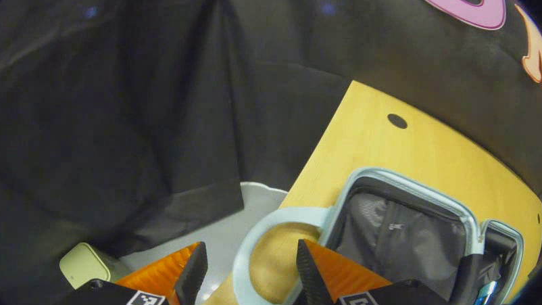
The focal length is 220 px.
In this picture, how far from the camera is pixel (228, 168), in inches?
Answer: 29.3 inches
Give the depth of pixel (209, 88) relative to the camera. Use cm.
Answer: 53.1 centimeters
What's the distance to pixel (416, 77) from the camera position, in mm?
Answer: 406 millimeters
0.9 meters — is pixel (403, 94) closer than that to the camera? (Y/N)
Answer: Y
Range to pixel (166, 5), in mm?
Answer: 315 millimeters
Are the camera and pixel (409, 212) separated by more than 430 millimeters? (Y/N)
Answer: N
